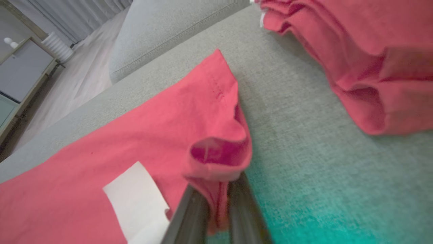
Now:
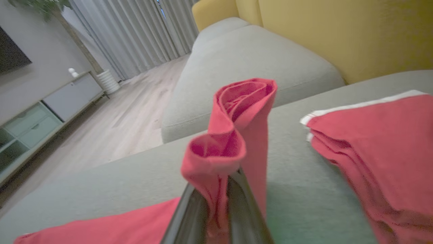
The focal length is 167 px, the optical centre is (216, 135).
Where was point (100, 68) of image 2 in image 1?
[43, 32]
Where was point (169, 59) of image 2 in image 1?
[123, 7]
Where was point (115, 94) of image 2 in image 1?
[70, 61]
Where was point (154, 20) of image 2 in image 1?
out of view
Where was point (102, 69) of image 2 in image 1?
[46, 34]
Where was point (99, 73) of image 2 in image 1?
[44, 39]
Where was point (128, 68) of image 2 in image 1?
[77, 27]
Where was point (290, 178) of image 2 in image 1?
[238, 75]
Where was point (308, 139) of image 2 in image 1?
[261, 22]
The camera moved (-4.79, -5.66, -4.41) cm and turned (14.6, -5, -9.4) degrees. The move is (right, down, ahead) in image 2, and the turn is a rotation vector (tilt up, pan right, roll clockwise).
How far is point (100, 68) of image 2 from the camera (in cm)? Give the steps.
In image 1: (43, 32)
Lens distortion: too large to triangulate
Estimated depth ≈ 280.5 cm
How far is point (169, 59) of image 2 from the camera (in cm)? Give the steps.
In image 1: (123, 7)
Lens distortion: small
Without the rotation = (123, 7) rotated by (-14.6, 5, 9.4) degrees = (168, 58)
Shift in x = 168 − 169 = -1 px, too small to triangulate
Estimated depth ≈ 337.2 cm
